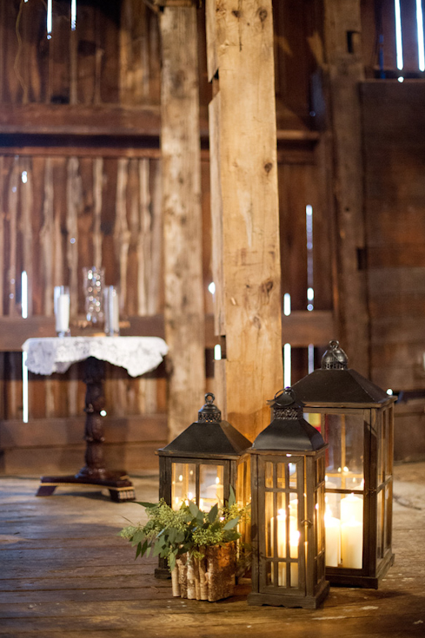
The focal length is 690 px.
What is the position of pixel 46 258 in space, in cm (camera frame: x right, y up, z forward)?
(-114, 42, 476)

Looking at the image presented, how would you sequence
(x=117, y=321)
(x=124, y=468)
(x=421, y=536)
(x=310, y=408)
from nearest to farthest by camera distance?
1. (x=310, y=408)
2. (x=421, y=536)
3. (x=117, y=321)
4. (x=124, y=468)

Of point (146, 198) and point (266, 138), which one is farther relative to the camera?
point (146, 198)

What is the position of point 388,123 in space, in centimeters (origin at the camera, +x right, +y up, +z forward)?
(122, 136, 483)

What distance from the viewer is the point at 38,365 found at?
145 inches

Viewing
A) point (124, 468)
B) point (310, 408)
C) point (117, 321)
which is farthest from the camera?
point (124, 468)

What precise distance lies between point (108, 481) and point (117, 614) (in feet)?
5.85

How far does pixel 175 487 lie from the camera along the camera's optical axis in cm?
239

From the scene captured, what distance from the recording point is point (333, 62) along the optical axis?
484 cm

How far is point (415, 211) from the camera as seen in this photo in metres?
4.87

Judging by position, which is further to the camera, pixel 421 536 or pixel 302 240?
pixel 302 240

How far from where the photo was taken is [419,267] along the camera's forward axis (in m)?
4.85

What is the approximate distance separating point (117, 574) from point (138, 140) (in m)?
3.19

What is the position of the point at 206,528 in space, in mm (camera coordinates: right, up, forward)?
(-19, -667, 2213)

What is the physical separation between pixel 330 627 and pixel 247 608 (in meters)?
0.28

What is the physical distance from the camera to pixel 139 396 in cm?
481

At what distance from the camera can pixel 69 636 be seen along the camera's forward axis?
191cm

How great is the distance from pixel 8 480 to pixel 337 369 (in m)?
2.73

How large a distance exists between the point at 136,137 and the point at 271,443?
3.18 m

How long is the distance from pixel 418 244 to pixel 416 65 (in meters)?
1.35

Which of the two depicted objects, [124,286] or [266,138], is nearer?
[266,138]

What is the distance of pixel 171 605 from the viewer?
84.7 inches

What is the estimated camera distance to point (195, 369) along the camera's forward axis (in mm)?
4505
